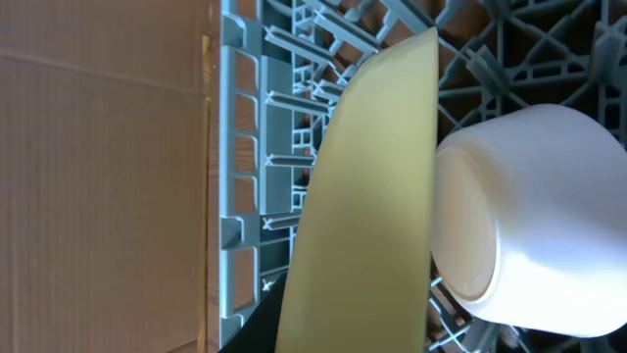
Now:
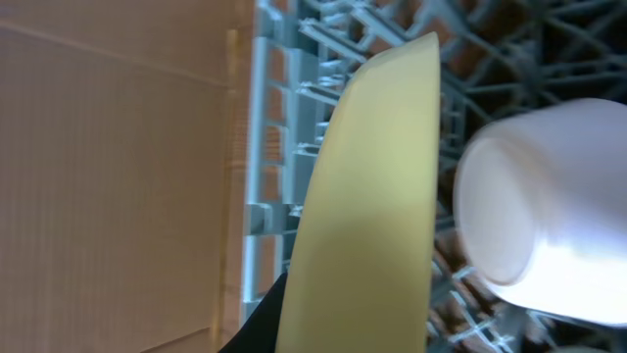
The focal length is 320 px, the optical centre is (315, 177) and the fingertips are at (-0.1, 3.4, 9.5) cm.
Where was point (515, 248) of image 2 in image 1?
[482, 260]
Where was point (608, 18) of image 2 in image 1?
[567, 18]
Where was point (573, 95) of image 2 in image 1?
[539, 97]
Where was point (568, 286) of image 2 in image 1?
[532, 300]
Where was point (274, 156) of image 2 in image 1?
[248, 167]
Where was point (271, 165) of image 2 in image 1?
[243, 176]
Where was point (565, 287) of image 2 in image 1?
[530, 301]
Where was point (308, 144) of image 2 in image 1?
[274, 155]
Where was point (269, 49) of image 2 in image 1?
[235, 58]
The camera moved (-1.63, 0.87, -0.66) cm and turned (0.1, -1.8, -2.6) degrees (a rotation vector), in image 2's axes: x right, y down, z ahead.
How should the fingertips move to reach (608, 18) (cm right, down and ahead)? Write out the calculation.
Same point in image 1: (567, 18)
Lens distortion: small
With the camera's turn undone = (567, 18) rotated by (-0.1, 1.8, 2.6) degrees = (591, 27)
Shift in x = 591 - 608 = -17 px
Pixels from centre = 591 - 315 = 276 px
Depth = (focal length · move right - pixels from centre · move ahead) / shift = (320 · (-1.63) - 276 · (-0.66)) / (-17) = (-521.6 - (-182.16)) / (-17) = -339.44 / (-17) = 20.0 cm
Right of the camera ≈ 18.5 cm
Down from the camera ≈ -10.0 cm
Offset = (right, down, depth) - fingertips = (18.5, -10.0, 20.0) - (-0.1, 3.4, 9.5) = (18.6, -13.4, 10.5) cm
Between the fingers? no
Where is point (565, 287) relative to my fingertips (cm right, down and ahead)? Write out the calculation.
Same point in image 1: (530, 301)
Lens distortion: small
With the camera's turn undone = (530, 301) rotated by (-0.1, 1.8, 2.6) degrees = (539, 314)
Shift in y = 314 - 287 = 27 px
Pixels from centre = 314 - 177 = 137 px
Depth = (focal length · move down - pixels from centre · move ahead) / shift = (320 · 0.87 - 137 · (-0.66)) / 27 = (278.4 - (-90.42)) / 27 = 368.82 / 27 = 13.7 cm
Right of the camera ≈ 10.9 cm
Down from the camera ≈ 4.8 cm
Offset = (right, down, depth) - fingertips = (10.9, 4.8, 13.7) - (-0.1, 3.4, 9.5) = (11.0, 1.4, 4.2) cm
Between the fingers? no
